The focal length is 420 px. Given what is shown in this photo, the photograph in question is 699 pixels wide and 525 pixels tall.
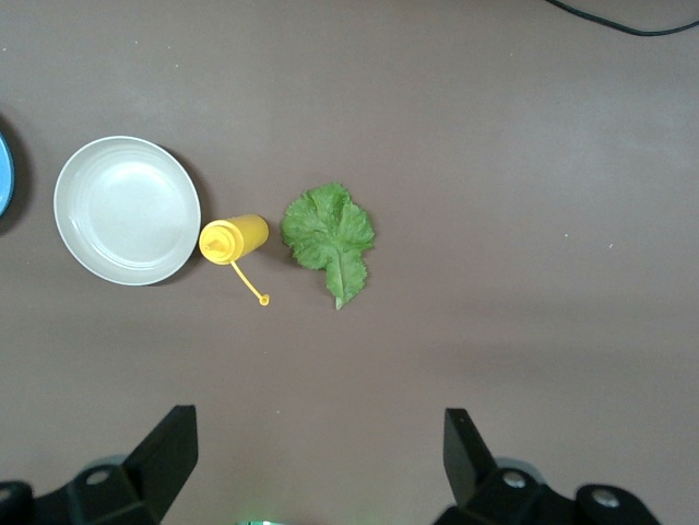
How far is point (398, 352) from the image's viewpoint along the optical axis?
61.4 centimetres

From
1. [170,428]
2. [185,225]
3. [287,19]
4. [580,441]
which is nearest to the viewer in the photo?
[170,428]

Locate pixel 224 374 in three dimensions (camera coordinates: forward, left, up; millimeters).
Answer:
(626, 190, -164)

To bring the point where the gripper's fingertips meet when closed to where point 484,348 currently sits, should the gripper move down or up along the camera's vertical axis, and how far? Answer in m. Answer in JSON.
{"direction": "down", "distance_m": 0.062}

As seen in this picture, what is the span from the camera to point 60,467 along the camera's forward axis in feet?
2.16

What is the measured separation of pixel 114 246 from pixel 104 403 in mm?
245

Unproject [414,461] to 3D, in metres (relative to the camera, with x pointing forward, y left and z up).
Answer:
(0.645, -0.095, -0.301)

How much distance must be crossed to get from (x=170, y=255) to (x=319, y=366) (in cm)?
26.3

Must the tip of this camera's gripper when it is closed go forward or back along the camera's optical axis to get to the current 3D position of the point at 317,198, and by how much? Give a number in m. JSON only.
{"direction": "forward", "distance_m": 0.399}

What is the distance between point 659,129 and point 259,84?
52.9cm

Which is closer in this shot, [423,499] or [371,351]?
[371,351]

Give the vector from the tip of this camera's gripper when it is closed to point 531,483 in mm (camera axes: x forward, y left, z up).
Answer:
(-61, -55, 6)

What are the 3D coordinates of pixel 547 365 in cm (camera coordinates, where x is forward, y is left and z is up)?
(61.3, -28.5, -14.8)

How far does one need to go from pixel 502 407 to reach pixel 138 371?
1.793 feet

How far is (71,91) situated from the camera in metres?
0.56

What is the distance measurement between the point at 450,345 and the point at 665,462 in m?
0.38

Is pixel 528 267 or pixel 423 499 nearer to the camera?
pixel 528 267

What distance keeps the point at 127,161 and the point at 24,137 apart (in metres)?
0.15

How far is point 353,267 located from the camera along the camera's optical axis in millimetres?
579

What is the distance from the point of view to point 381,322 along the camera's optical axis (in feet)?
1.99

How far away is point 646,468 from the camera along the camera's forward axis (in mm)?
640

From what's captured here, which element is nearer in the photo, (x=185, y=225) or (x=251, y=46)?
(x=251, y=46)

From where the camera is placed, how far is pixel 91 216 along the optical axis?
22.82 inches

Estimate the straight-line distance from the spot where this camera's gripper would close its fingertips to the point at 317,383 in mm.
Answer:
477

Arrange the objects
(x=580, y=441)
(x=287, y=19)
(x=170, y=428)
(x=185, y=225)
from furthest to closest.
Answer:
1. (x=580, y=441)
2. (x=185, y=225)
3. (x=287, y=19)
4. (x=170, y=428)

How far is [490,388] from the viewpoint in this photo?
621 mm

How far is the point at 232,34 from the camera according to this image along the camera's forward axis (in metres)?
0.54
